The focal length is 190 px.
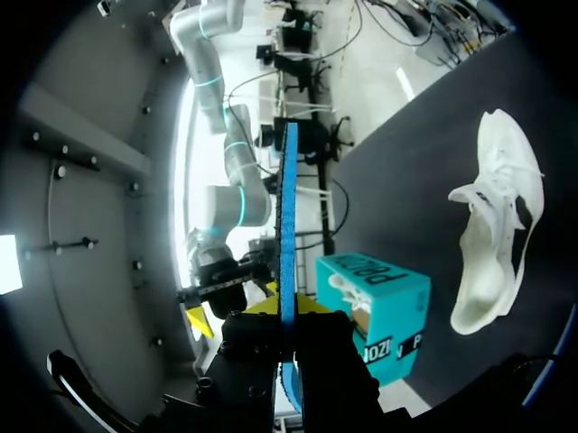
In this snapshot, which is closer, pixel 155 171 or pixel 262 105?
pixel 155 171

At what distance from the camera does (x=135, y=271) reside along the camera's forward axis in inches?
87.68

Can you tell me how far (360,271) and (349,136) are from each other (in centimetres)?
218.6

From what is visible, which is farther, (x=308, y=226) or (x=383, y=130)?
(x=308, y=226)

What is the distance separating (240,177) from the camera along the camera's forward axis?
434 millimetres

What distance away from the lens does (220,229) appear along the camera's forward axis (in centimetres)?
38.3

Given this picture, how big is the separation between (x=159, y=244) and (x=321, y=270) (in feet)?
9.791

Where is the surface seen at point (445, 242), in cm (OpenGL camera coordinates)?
(29.5, -3.9, -27.2)

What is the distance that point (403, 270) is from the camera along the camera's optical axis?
393mm

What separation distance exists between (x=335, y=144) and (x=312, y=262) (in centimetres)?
196.2

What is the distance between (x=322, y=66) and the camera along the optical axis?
2427 mm

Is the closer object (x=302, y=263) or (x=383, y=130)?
(x=383, y=130)

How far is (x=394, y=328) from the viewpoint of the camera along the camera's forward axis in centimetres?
28.8

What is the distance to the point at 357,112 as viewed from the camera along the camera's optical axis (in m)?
1.855

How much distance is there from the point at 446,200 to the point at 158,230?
3.376m

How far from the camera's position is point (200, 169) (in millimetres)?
3002

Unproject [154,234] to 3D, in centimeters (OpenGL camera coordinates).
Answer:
(-223.0, -20.1, -257.0)
